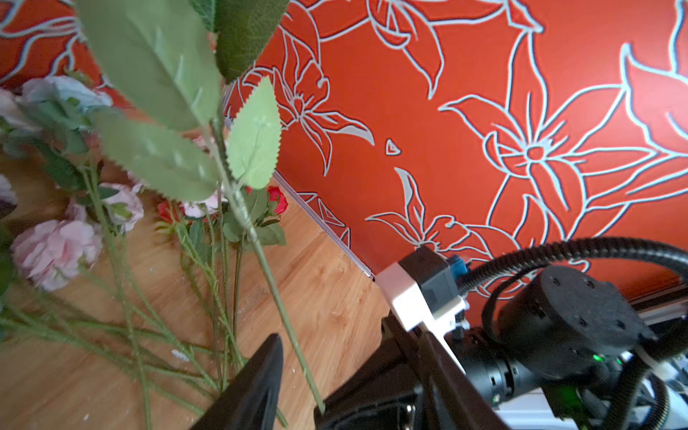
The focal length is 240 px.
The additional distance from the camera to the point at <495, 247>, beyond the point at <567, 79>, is 0.162 m.
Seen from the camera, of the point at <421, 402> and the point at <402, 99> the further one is the point at <402, 99>.
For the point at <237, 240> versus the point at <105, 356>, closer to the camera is the point at <105, 356>.
